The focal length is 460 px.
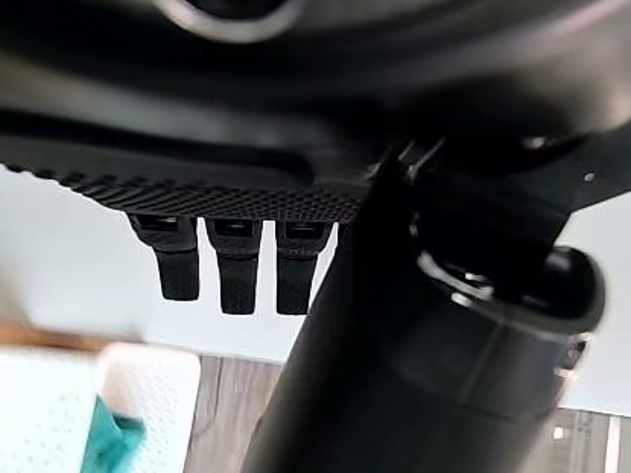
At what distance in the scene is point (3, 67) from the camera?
0.052 metres

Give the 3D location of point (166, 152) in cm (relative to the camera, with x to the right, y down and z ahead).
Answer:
(-2.0, -1.1, 6.4)

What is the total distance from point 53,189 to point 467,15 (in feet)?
1.940

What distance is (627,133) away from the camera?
6.7 centimetres

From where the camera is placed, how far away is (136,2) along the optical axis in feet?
0.159

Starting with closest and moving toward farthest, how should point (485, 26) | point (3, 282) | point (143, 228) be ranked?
1. point (485, 26)
2. point (143, 228)
3. point (3, 282)

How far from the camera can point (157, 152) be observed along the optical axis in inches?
2.51

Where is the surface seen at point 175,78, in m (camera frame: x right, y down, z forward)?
(-0.016, -0.018, 0.054)

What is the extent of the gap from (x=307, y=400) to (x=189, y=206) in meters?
0.044

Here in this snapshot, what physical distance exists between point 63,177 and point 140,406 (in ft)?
1.981

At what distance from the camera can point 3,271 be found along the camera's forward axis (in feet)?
1.743

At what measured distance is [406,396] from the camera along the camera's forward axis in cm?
5.9

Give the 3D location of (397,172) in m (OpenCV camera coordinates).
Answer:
(0.011, -0.009, 0.067)

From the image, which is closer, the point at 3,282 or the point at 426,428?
the point at 426,428

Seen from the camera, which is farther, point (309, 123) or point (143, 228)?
point (143, 228)

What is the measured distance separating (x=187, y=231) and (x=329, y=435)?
0.085 metres

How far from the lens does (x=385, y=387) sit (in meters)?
0.059

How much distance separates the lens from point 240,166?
2.58 inches

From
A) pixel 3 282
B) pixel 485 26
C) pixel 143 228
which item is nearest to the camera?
pixel 485 26

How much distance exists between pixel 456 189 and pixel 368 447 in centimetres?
3.7

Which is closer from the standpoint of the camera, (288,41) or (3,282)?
(288,41)

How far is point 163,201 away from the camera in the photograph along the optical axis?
3.35 inches
